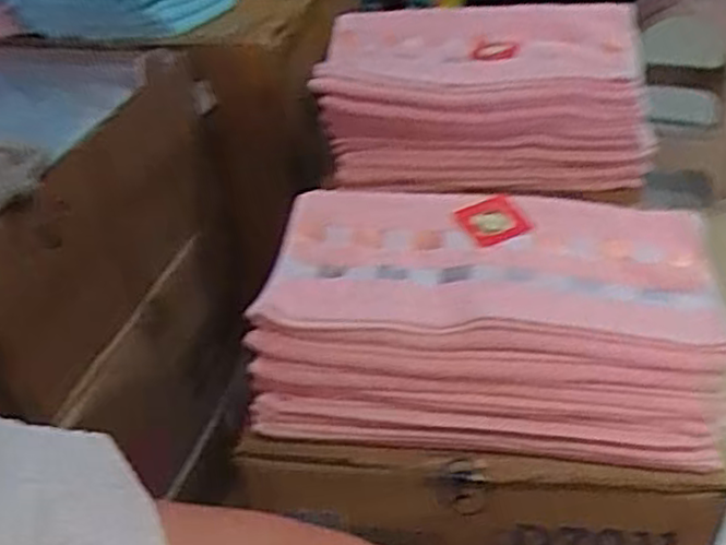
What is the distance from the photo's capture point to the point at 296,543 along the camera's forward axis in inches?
12.42

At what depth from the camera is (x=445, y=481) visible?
572 millimetres

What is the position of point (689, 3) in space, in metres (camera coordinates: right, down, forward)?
(0.608, -0.500, 1.430)

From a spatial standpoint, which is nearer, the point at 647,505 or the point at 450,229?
the point at 647,505

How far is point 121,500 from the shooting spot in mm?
250

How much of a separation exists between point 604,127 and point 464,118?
0.145m

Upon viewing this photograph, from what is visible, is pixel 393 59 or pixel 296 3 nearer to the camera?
pixel 393 59

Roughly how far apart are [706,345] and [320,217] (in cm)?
32.6

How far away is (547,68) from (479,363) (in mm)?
405

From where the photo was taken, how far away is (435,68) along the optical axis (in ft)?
2.736

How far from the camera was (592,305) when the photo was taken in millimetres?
537

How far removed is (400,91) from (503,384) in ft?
1.273

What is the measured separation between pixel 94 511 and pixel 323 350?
33.1cm

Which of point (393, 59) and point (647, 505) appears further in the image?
point (393, 59)

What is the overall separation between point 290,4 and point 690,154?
3.129 ft

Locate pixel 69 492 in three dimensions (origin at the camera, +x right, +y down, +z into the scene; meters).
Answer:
(-0.090, 0.067, 0.239)

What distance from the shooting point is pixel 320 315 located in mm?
568

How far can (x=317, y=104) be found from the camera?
843 millimetres

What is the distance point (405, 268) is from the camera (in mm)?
610

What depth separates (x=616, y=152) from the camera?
0.816 metres

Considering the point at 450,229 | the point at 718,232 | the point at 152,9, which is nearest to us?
the point at 450,229

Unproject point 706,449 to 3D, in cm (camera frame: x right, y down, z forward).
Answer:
(23.7, 12.2, 52.8)

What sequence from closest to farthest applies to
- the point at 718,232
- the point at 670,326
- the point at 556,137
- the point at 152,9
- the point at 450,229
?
1. the point at 670,326
2. the point at 450,229
3. the point at 556,137
4. the point at 152,9
5. the point at 718,232
